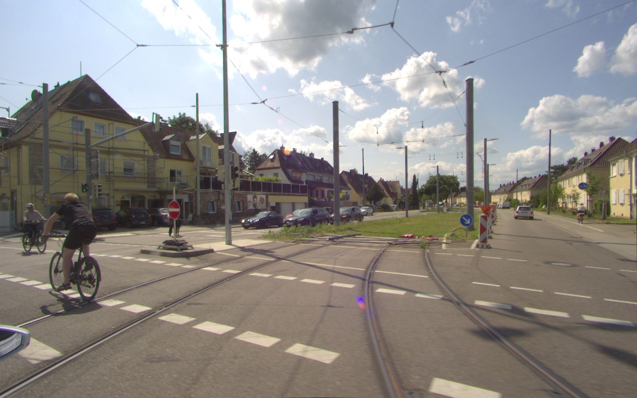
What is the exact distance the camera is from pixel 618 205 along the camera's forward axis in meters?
34.6

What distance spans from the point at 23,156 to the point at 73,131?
374 centimetres

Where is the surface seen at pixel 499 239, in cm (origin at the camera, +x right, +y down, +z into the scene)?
(839, 156, 1511)

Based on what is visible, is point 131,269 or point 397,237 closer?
point 131,269

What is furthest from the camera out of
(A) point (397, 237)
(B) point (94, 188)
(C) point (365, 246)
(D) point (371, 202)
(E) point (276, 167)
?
(D) point (371, 202)

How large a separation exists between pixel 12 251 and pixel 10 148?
1927 centimetres

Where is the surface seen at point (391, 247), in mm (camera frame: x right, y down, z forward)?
(2849, 1583, 12672)

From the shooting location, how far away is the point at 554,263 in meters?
9.37

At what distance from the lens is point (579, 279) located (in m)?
7.23

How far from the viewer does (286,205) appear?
4112 cm

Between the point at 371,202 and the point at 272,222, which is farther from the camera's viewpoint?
the point at 371,202

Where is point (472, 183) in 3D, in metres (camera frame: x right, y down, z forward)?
(8.92, -1.22, 18.94)

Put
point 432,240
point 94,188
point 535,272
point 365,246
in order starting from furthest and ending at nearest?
1. point 94,188
2. point 432,240
3. point 365,246
4. point 535,272

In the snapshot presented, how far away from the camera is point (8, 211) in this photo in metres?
22.2

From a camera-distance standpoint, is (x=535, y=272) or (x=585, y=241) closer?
(x=535, y=272)

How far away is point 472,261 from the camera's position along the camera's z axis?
9518 millimetres

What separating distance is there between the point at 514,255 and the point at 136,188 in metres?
30.1

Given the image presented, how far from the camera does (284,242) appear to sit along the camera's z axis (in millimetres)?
14146

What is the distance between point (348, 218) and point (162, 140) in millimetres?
20751

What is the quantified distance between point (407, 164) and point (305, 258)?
33.4 metres

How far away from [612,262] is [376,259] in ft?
23.1

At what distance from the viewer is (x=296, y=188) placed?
42.7 meters

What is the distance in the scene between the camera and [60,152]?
24820 mm
